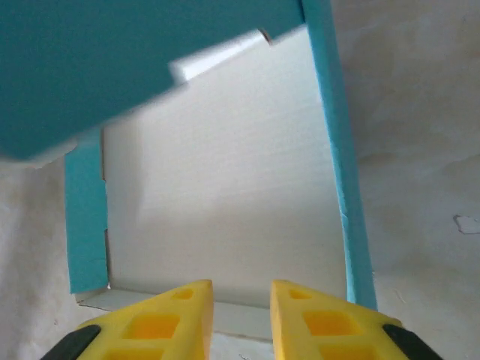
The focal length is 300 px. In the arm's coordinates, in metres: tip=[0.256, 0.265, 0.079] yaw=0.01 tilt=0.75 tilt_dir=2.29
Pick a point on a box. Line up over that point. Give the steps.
Box: pixel (222, 175)
Spot straight below the gripper: (310, 262)
Gap right in the picture ≈ -0.054 m
Gap up in the picture ≈ 0.049 m
Picture right, in the arm's axes = (cos(yaw), sin(yaw)) = (cos(0.01), sin(0.01)) = (1.000, 0.010)
Picture up, in the arm's axes = (-sin(yaw), cos(yaw)) = (-0.010, 1.000)
Move = gap right * picture right + gap up * picture up = -0.054 * (1.000, 0.010) + 0.049 * (-0.010, 1.000) = (-0.054, 0.048) m
Goal = tip + move = (0.256, 0.265) + (-0.054, 0.048) = (0.202, 0.313) m
Distance to move = sqrt((-0.054)^2 + 0.048^2) = 0.072 m
Already lined up (within 0.02 m)? 0.072 >= 0.02, so no
